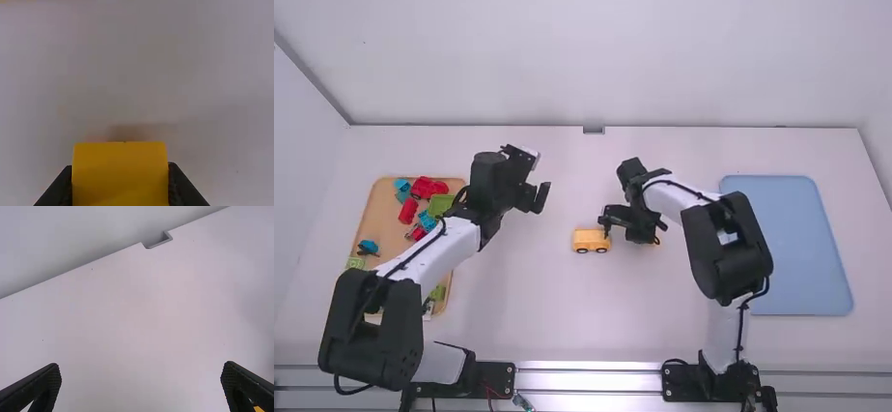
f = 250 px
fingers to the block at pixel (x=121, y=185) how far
16 mm
